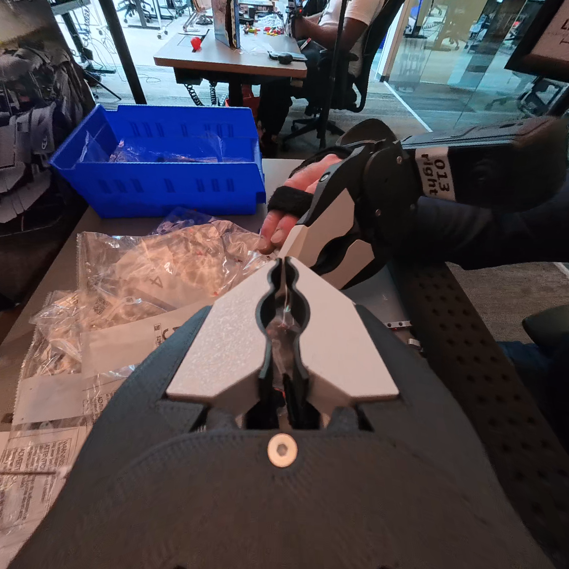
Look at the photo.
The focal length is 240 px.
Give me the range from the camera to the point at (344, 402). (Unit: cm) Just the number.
6.3
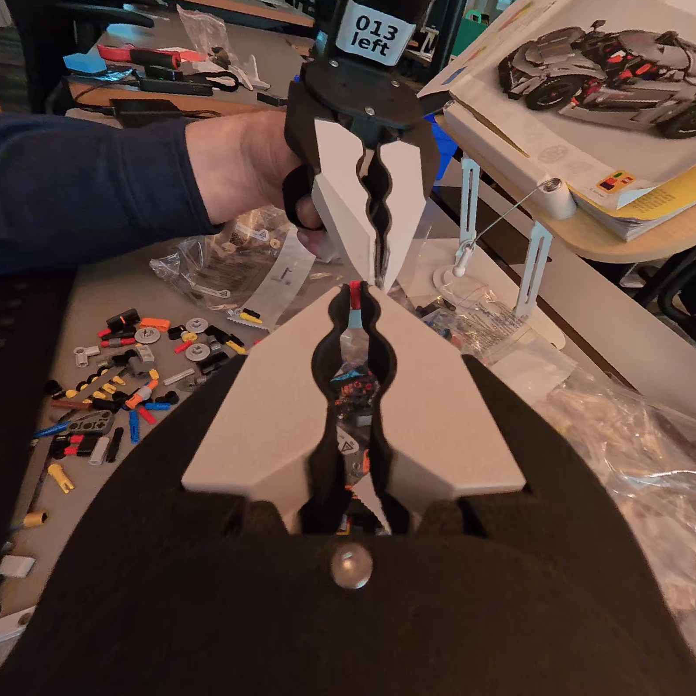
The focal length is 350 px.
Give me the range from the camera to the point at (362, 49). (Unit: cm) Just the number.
19.5
